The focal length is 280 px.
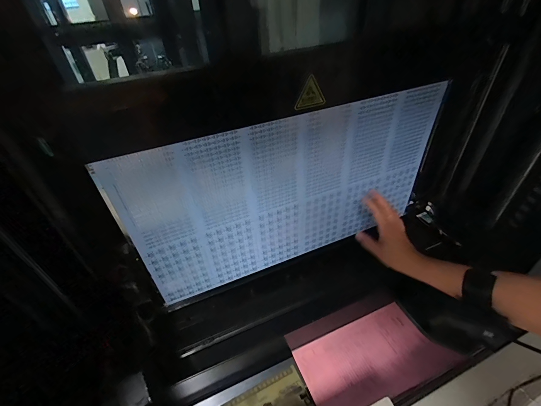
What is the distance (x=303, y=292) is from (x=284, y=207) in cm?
26.0

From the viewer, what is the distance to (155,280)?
510 mm

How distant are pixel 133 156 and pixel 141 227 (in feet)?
0.41

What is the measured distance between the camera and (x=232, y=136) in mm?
406

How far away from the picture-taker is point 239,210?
496 mm

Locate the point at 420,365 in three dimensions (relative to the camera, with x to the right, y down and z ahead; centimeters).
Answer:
(32.2, 34.9, 59.6)

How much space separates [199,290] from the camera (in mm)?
581

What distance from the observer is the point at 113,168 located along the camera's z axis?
0.36m

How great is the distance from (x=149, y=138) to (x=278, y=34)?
59.2 centimetres

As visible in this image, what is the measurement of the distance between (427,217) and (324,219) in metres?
0.30

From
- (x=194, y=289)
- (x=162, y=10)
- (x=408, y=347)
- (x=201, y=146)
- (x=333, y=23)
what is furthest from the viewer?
(x=162, y=10)

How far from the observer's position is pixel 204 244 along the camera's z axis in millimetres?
510

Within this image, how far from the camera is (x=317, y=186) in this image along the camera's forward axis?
54.1 cm

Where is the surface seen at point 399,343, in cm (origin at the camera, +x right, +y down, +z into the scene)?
(29.8, 32.6, 64.3)

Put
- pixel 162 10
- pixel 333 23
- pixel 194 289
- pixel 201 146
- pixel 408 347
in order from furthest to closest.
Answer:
pixel 162 10 → pixel 333 23 → pixel 408 347 → pixel 194 289 → pixel 201 146

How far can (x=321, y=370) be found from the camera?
0.61 metres

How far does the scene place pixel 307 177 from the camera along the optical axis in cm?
51.6

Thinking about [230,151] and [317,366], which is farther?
[317,366]

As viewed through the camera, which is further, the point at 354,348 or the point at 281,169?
the point at 354,348

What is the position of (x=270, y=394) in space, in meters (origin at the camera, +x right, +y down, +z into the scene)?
(0.000, 0.401, 0.581)

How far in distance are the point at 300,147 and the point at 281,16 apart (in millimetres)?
665

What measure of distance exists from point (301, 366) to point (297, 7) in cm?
95.6

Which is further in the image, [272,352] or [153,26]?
[153,26]
